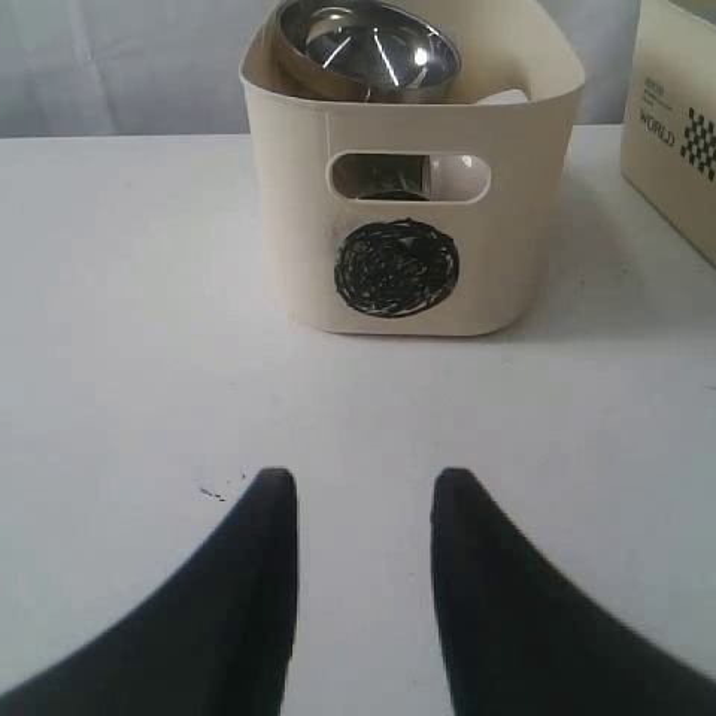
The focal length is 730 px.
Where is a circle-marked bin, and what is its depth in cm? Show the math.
Pixel: (449, 267)
Opposite edges: (257, 167), (561, 167)
Apparent span = 561 − 257 = 304 px
Physical span ≈ 15.5 cm
Distance from the camera = focal length × physical span / apparent span = 730 × 15.5 / 304 = 37.2 cm
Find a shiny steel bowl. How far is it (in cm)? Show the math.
Pixel: (349, 51)
Opposite edges: (274, 46), (458, 55)
Apparent span = √((458 − 274)² + (55 − 46)²) = 184 px
Physical span ≈ 12.1 cm
Distance from the camera = focal length × physical span / apparent span = 730 × 12.1 / 184 = 48.0 cm
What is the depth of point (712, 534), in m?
0.32
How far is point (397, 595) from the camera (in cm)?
29.0
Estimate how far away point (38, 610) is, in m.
0.28
